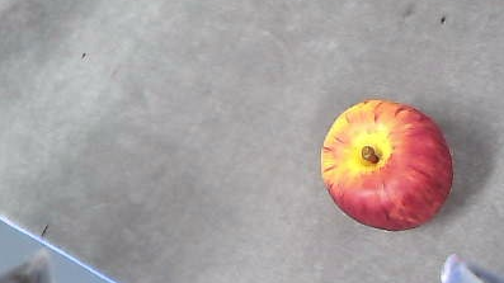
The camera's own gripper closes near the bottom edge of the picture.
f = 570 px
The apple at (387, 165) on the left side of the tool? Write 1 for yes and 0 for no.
0
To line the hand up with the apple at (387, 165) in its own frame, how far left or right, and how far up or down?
Right by 0.071 m; down by 0.037 m.
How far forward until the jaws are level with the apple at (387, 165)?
About 0.161 m.
